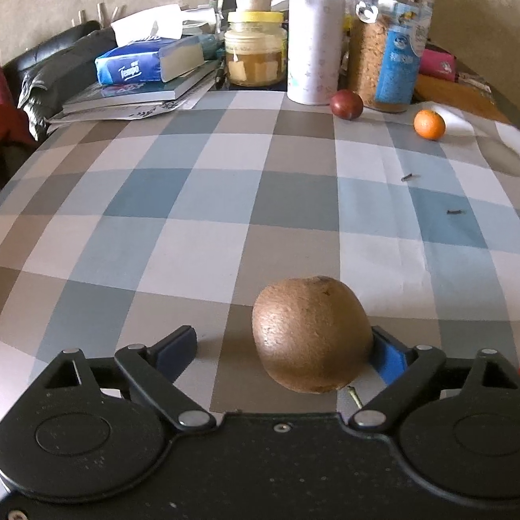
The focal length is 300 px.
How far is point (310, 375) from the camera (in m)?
0.116
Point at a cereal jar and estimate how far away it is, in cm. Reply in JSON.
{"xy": [389, 64], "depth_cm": 27.4}
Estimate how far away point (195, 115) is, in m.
0.316
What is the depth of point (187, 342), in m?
0.129
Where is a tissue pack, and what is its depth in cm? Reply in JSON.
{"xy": [149, 64], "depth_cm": 32.6}
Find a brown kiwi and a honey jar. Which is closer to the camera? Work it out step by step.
Brown kiwi: pixel (309, 336), depth ~ 11.5 cm
Honey jar: pixel (257, 52), depth ~ 32.4 cm
Comparison: 11.5 < 32.4
Closer: brown kiwi
